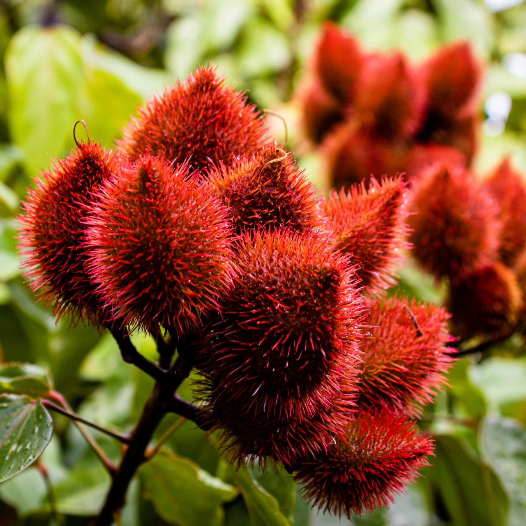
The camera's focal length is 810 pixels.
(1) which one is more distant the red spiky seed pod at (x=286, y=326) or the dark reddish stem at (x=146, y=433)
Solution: The dark reddish stem.
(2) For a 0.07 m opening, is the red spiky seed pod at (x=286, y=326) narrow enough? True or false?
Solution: True.
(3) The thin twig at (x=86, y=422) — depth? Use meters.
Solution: ~0.240 m.
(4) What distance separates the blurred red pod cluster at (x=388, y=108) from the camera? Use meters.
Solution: ~0.376 m.
